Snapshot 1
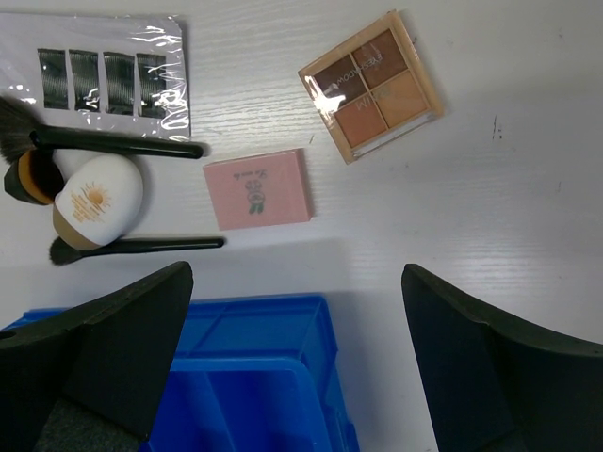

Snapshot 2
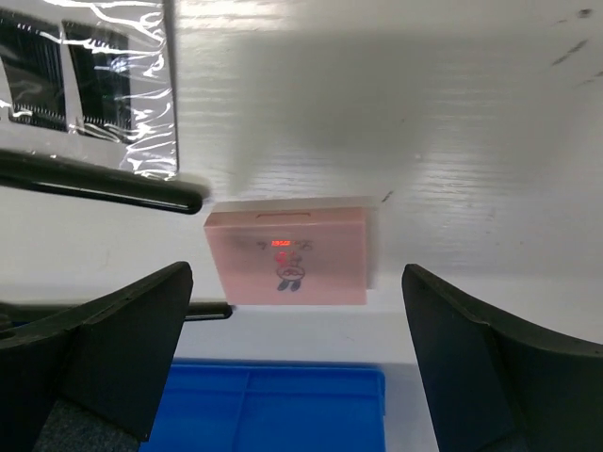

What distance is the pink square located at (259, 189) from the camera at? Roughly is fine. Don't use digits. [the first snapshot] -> twenty-seven centimetres
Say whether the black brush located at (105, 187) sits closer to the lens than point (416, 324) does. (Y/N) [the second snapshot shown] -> N
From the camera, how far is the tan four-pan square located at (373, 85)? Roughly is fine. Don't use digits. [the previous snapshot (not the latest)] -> twenty-three centimetres
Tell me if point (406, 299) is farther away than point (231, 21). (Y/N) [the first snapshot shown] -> N
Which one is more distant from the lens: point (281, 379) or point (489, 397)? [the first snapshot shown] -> point (281, 379)
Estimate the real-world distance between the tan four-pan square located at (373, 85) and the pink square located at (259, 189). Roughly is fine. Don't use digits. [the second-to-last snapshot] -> eleven centimetres
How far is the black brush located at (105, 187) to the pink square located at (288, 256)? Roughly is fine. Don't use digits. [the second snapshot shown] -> nine centimetres
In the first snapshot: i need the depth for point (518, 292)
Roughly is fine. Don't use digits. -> twenty-six centimetres
